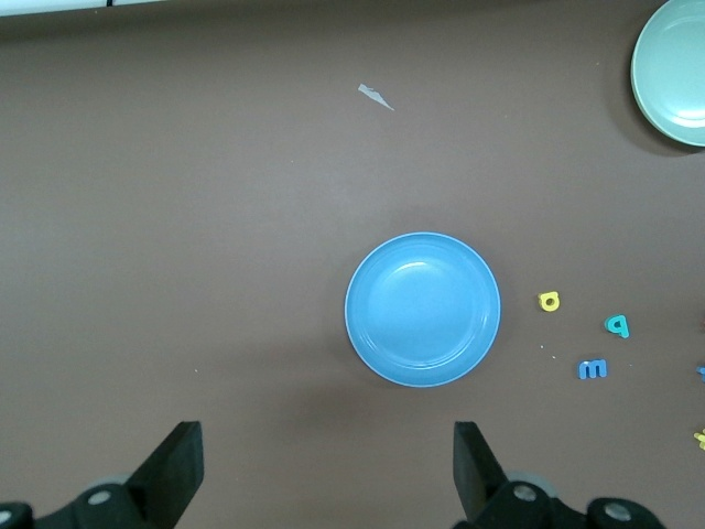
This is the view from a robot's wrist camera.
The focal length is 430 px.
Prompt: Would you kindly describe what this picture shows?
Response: Looking down at a grey-brown surface, the picture shows a blue plate in the middle, part of a pale green-blue dish at the top right, a few small colourful letter shapes, a scrap of paper-like material, and two dark gripper fingers at the bottom.

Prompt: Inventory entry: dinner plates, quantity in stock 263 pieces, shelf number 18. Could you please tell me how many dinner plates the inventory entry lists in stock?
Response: The entry lists 263 pieces in stock.

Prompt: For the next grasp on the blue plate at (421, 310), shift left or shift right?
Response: Right, I think.

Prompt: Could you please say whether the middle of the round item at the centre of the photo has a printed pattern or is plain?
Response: It is plain, with no printed pattern.

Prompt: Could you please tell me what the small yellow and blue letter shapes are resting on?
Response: A grey-brown flat surface.

